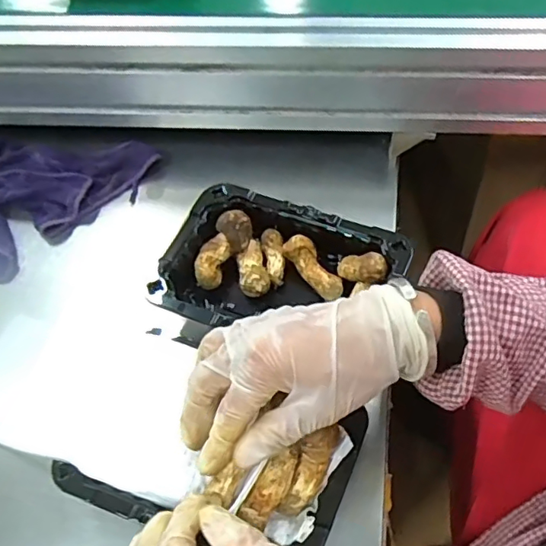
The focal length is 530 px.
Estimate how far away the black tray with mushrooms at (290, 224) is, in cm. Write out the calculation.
Edge pixels: (188, 216), (404, 278)
Actual span ≈ 18.2 cm
Span in pixels = √((404 − 188)² + (278 − 216)²) = 225 px
Depth = focal length × actual span ÷ span in pixels = 530 × 18.2 ÷ 225 = 42.9 cm
